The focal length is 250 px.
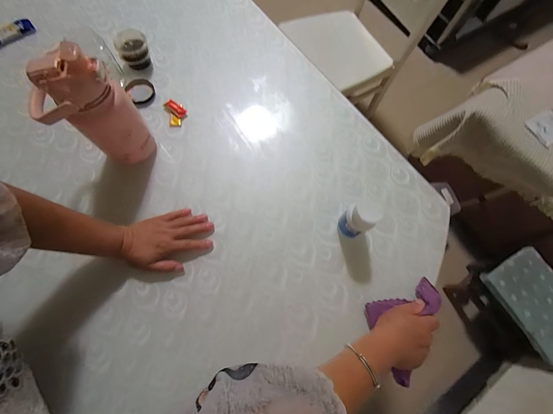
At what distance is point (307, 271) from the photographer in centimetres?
47.5

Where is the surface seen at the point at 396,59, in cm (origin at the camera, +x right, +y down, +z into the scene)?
(53.9, -66.3, 113.0)

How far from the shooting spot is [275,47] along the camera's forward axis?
0.661 meters

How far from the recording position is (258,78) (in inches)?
24.27

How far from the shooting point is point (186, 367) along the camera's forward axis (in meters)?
0.415

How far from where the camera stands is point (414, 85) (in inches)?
50.21

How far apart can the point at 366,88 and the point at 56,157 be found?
1.201m

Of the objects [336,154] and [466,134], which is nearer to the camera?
[336,154]

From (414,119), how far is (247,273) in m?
1.359

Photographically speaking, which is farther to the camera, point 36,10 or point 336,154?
point 36,10

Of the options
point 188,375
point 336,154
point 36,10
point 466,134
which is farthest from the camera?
point 466,134

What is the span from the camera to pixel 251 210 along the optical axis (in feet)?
1.693

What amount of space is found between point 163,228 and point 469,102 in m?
1.267

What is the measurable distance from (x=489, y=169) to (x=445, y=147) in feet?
0.595

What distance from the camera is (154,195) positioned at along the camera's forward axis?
0.504 m

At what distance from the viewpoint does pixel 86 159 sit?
514 mm

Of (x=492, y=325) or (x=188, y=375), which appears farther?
(x=492, y=325)

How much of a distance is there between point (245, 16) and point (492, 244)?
139.6 centimetres

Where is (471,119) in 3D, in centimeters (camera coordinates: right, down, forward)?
(72.3, -32.5, 93.3)

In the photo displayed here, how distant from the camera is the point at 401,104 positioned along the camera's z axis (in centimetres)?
134.7

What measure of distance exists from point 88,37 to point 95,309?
0.528m

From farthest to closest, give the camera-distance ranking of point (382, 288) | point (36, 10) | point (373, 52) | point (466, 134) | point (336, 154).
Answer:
point (373, 52) → point (466, 134) → point (36, 10) → point (336, 154) → point (382, 288)

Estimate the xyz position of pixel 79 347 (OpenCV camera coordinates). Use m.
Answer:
(-0.326, 0.233, 0.416)
